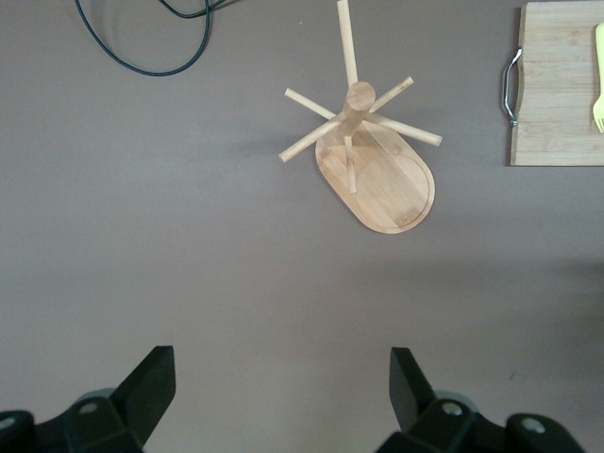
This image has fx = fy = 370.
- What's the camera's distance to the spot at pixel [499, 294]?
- 61.3 cm
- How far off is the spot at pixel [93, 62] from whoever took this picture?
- 59.9 cm
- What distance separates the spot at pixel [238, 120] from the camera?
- 59.9 cm
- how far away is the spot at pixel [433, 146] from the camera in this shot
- 58.9 cm
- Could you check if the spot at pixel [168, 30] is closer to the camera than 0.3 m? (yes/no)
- No
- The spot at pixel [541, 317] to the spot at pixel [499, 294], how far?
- 8.1 cm
